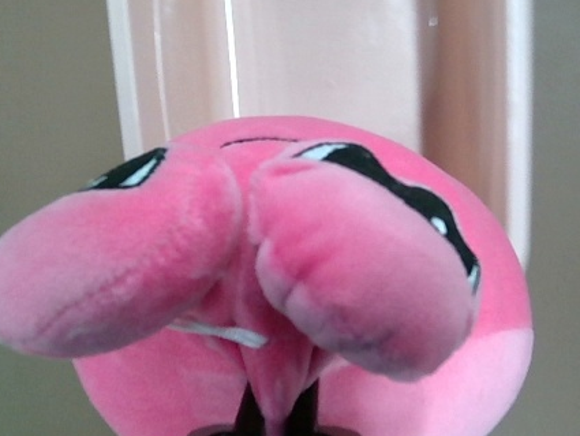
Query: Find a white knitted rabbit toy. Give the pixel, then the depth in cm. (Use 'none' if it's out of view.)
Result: none
